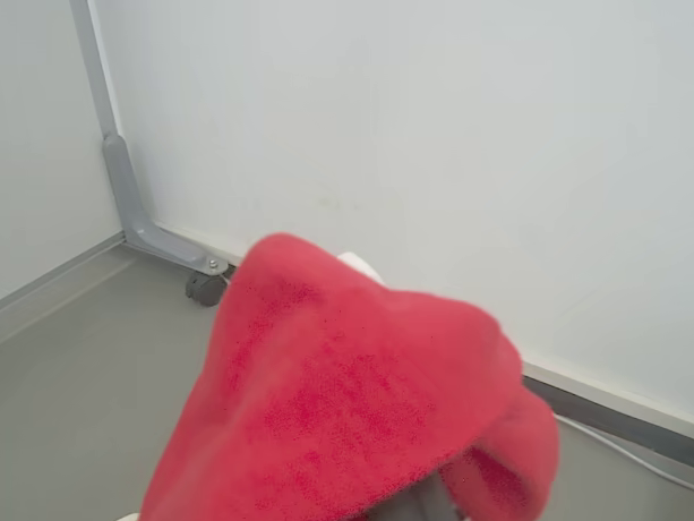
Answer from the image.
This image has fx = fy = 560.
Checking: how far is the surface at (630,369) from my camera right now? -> 68.4 cm.
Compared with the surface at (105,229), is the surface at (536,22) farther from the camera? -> No.
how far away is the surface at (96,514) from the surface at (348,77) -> 58.5 cm.
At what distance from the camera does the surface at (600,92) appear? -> 55.7 cm.
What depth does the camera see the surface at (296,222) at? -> 82.7 cm.
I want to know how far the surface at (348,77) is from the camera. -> 68.7 cm.
